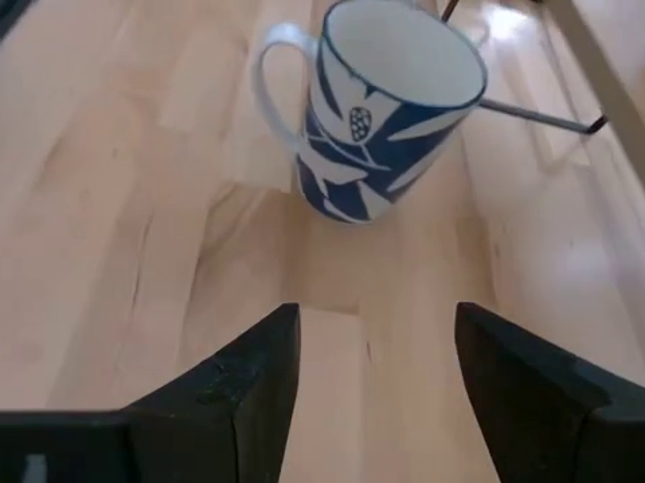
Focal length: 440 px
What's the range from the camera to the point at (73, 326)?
8.2 in.
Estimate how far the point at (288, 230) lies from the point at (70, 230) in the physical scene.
4.6 in.
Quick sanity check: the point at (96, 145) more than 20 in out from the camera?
No.
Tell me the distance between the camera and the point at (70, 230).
9.2 in.
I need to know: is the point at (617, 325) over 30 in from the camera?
No.
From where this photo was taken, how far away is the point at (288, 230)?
10.6 in.
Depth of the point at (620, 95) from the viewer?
6.6 in.
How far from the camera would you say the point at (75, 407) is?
7.5 in.
